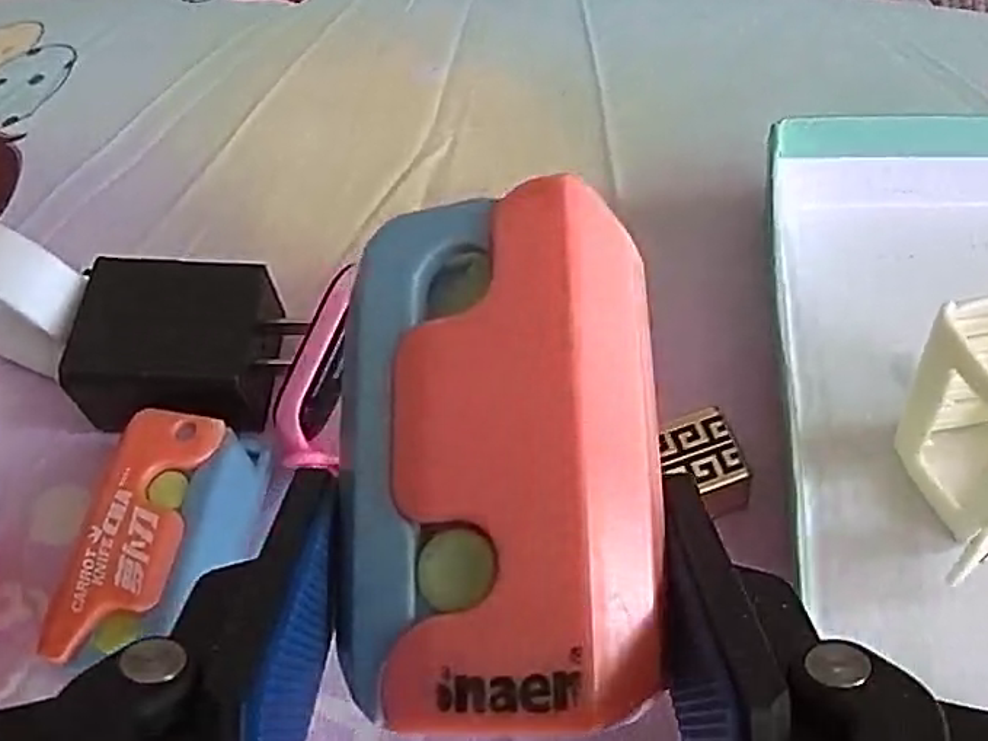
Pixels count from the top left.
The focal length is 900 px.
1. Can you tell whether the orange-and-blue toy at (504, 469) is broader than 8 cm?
No.
